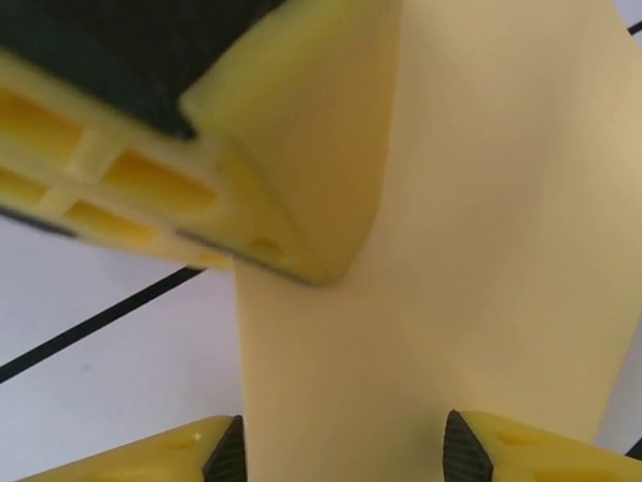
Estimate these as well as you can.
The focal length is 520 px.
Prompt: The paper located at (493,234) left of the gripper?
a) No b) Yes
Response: a

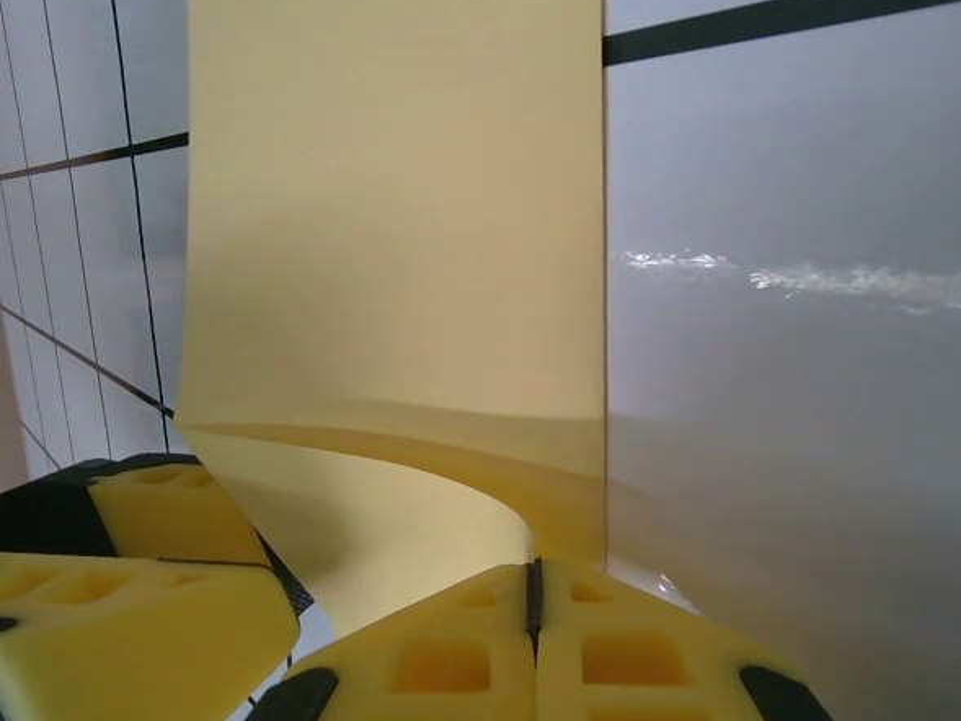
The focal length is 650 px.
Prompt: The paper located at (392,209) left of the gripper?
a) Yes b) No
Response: a

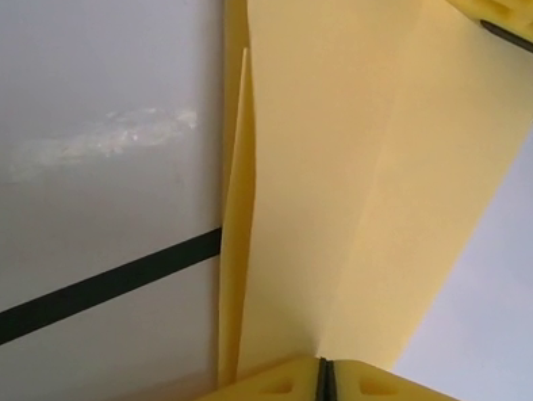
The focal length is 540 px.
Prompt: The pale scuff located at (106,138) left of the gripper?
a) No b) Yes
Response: b

